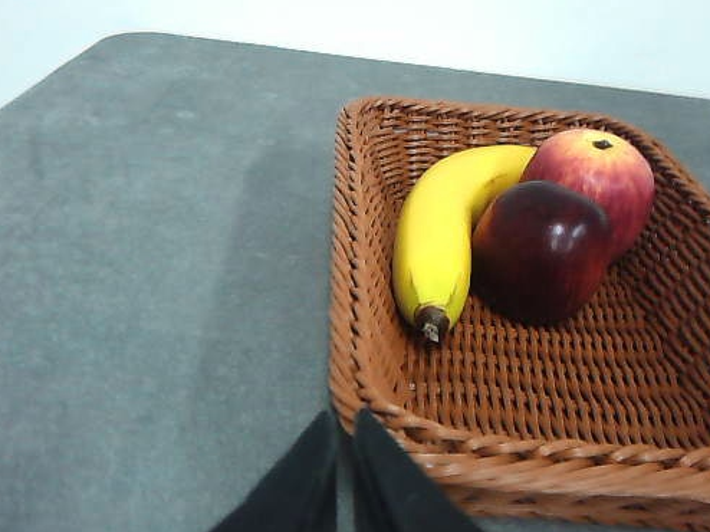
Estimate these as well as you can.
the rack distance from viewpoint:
No rack in view.
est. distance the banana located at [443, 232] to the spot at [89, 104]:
36.9 cm.
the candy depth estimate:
Not in this picture.
